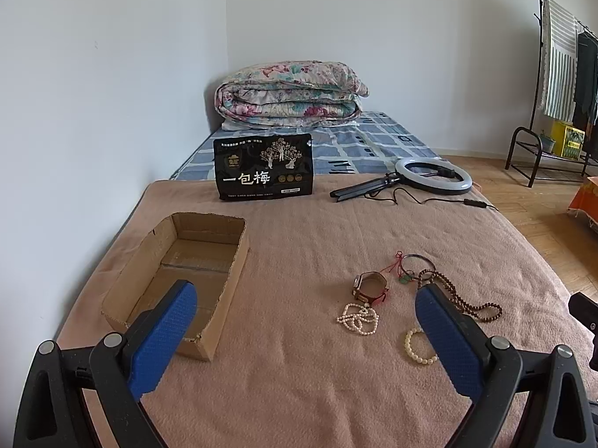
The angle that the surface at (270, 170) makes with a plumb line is 15 deg.
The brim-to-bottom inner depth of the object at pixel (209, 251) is 5.3 cm.
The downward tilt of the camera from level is 34 deg.
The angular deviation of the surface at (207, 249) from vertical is 88 deg.
